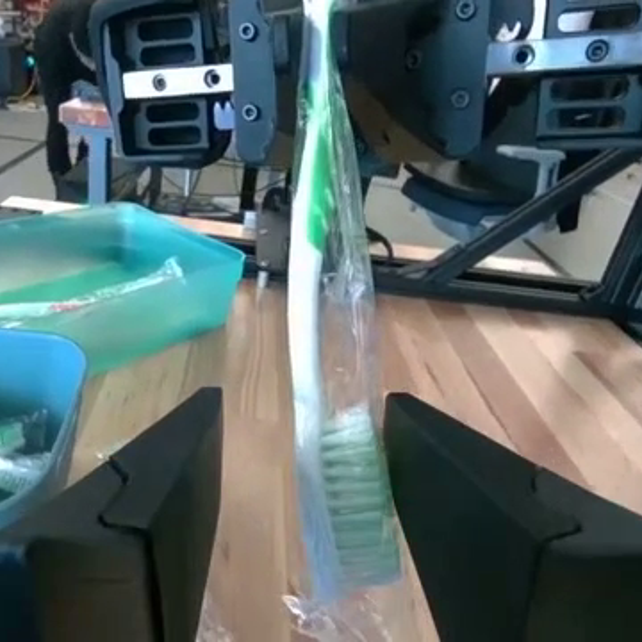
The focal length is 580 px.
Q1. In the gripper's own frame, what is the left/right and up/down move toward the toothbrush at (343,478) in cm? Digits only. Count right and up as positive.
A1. [0.6, -0.4]

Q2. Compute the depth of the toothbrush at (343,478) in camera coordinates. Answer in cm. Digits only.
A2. 10.1

